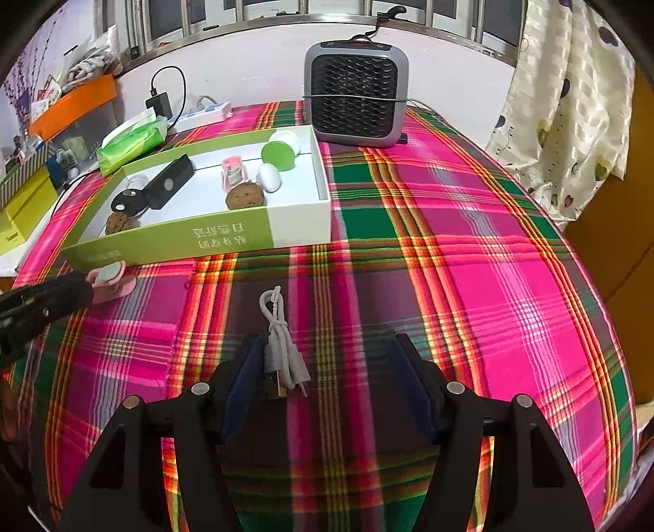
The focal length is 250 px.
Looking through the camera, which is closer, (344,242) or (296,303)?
(296,303)

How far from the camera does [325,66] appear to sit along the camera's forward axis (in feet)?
0.660

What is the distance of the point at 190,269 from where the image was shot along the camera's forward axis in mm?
157

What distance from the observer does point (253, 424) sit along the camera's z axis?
99 millimetres

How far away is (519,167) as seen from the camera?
1.496 feet

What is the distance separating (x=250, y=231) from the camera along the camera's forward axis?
0.150 m

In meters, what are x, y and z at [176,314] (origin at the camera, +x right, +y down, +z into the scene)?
(-0.092, 0.025, 0.135)

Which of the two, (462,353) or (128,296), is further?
(128,296)

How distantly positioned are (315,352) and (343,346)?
1.5 cm

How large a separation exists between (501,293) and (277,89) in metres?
0.584

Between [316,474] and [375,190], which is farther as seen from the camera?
[375,190]

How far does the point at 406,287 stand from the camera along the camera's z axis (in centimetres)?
14.8

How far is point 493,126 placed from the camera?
48.4cm

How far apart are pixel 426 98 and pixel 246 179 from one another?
0.516 meters

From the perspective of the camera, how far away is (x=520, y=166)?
0.454m

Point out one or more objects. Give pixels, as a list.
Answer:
- white cable (280, 343)

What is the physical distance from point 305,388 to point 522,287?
0.167 m

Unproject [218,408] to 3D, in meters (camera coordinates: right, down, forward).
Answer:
(-0.033, 0.042, 0.066)
